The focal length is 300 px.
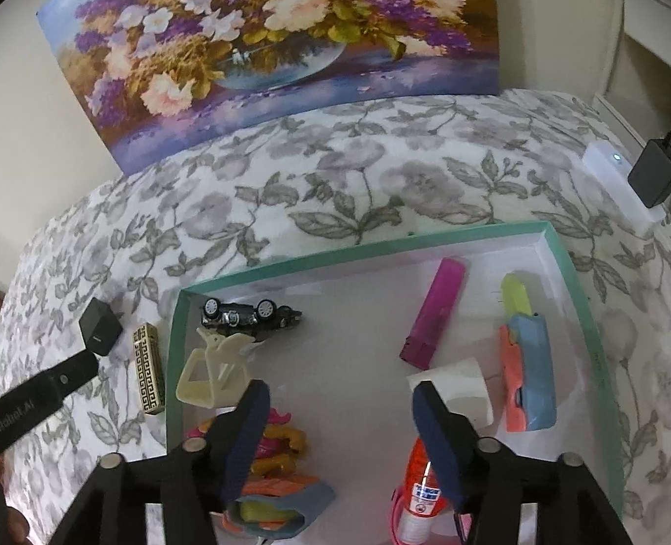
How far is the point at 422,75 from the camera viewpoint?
32.0cm

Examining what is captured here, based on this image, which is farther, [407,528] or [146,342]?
[146,342]

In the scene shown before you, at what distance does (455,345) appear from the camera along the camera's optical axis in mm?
184

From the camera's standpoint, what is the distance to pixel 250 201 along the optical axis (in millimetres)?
292

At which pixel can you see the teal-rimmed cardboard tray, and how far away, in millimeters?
(174,353), 197 millimeters

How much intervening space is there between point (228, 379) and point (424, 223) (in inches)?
7.38

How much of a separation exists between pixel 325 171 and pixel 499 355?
0.747 feet

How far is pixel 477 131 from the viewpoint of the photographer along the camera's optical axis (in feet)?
0.948

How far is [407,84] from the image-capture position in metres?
0.332

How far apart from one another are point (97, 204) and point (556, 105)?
76.1 centimetres

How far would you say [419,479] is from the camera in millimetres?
117

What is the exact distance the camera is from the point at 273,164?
1.037 ft

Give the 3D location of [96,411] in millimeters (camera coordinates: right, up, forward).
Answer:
(-250, -134, 214)

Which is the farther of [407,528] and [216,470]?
[407,528]

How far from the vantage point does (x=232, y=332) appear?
193 millimetres

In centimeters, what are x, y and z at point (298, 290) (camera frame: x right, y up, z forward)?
(-2.8, -1.4, 22.7)

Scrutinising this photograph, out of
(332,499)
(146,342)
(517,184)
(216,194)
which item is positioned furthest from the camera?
(216,194)

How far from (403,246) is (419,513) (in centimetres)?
16.7
